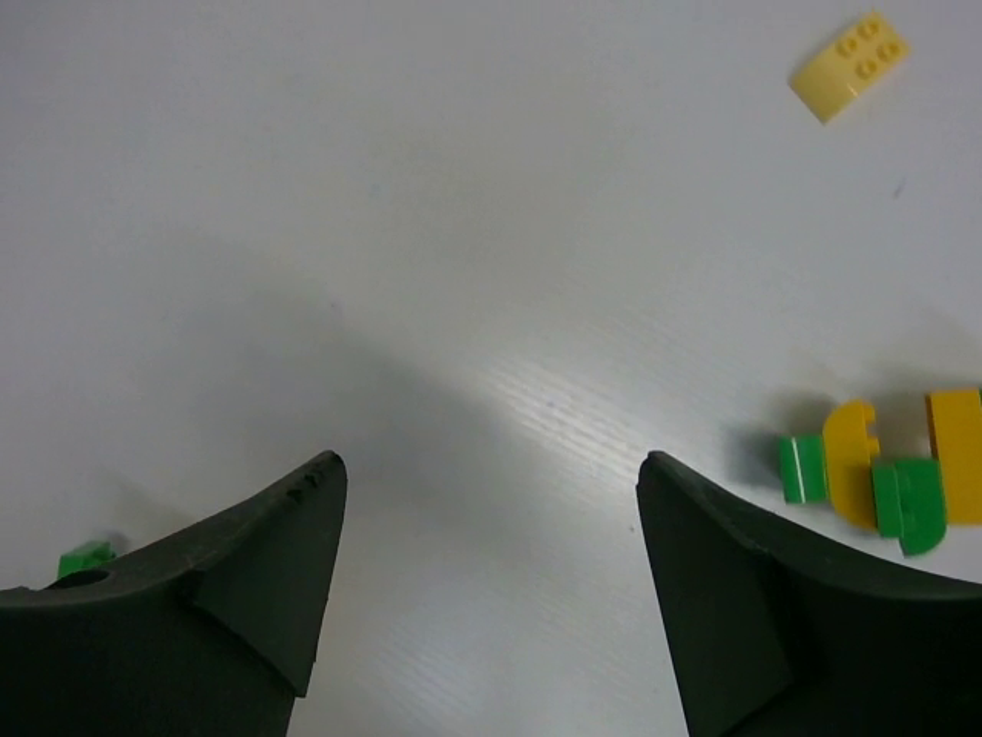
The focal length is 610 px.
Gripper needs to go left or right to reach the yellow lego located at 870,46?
Right

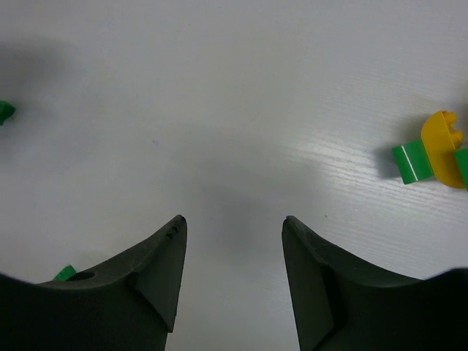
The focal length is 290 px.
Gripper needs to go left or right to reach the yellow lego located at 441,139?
Right

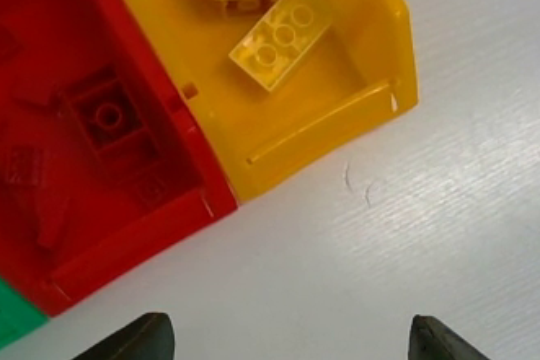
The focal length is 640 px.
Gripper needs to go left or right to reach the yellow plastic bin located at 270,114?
Left

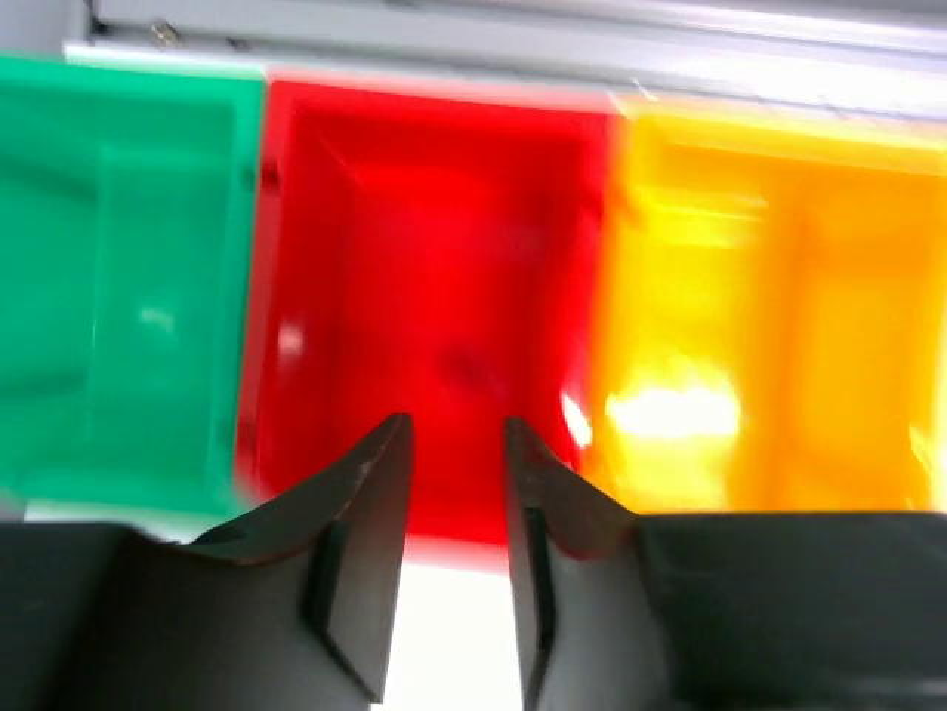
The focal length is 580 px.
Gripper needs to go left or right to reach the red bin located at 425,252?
Left

